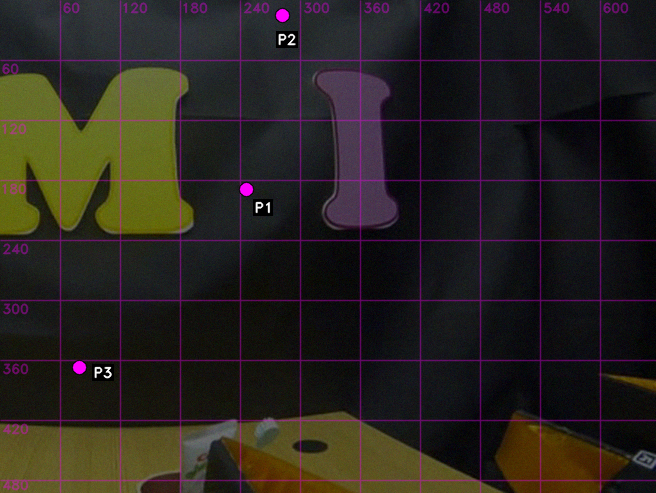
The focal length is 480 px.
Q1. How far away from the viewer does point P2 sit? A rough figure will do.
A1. approximately 58 cm

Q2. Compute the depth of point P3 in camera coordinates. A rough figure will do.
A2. approximately 48 cm

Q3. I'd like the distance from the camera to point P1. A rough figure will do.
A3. approximately 57 cm

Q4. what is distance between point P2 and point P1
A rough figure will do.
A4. approximately 28 cm

